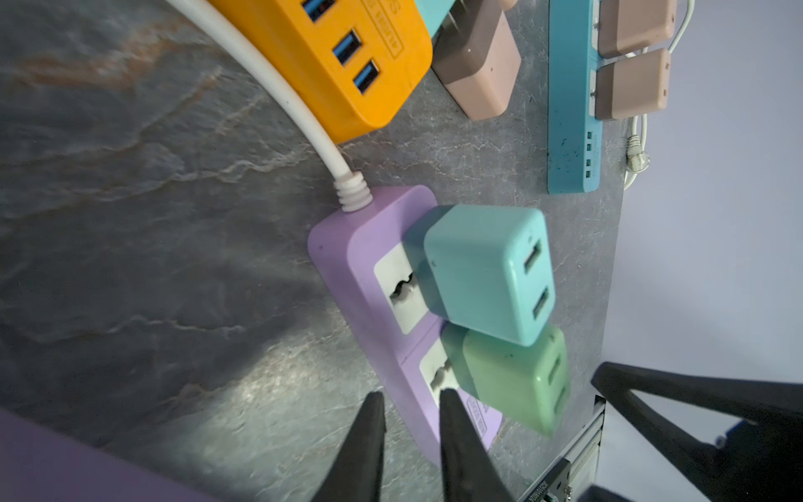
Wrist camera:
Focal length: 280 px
The camera is separated from the teal plug at (x=478, y=249) by 85 millimetres.
The range from the camera to the purple power strip at (x=352, y=239) is 96 millimetres.
To fit around the teal plug at (x=478, y=249), the fingers should spread 49 millimetres.
